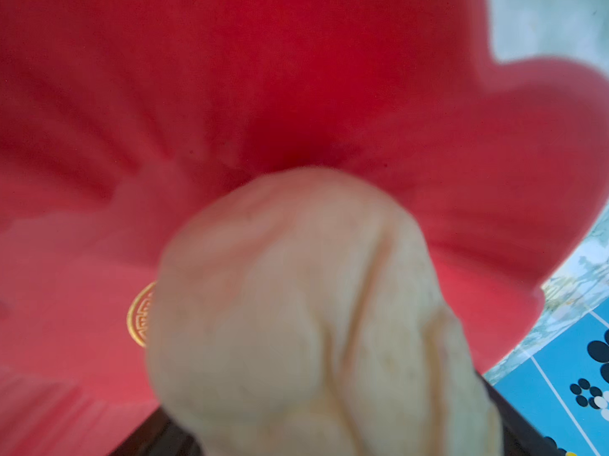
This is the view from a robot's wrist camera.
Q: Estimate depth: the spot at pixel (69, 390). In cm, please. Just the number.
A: 12.3
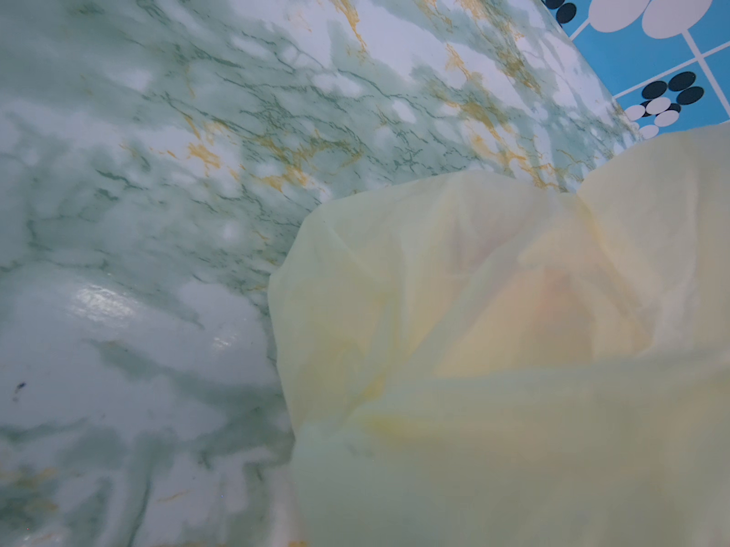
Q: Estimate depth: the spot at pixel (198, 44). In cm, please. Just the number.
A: 13.6
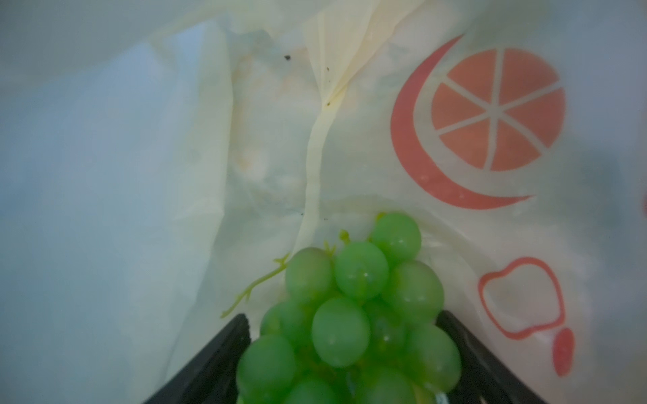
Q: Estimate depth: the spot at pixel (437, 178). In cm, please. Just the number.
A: 9.5
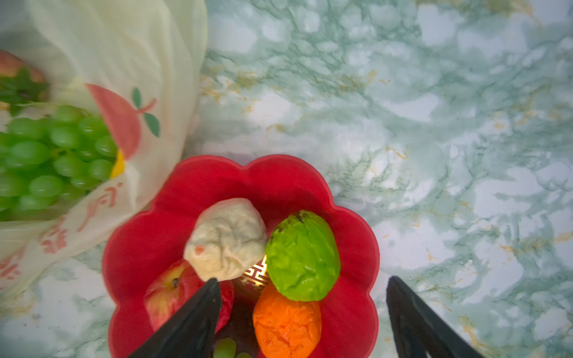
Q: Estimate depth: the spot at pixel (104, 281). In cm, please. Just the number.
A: 17.3
